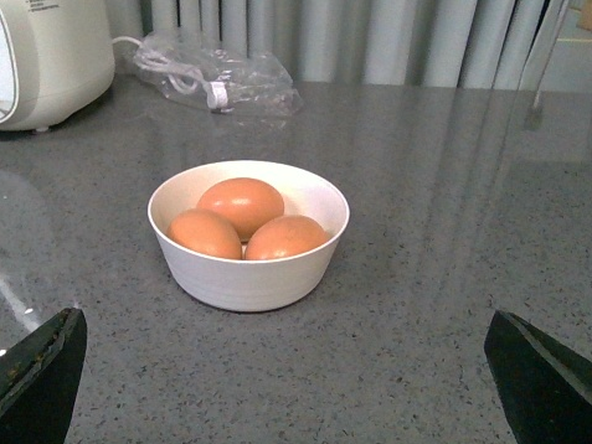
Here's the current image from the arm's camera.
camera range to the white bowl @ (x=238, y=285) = 26.0 centimeters
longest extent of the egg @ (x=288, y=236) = 4.5 centimeters
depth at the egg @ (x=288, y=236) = 27.0 centimeters
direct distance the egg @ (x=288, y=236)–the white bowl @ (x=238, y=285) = 3.9 centimeters
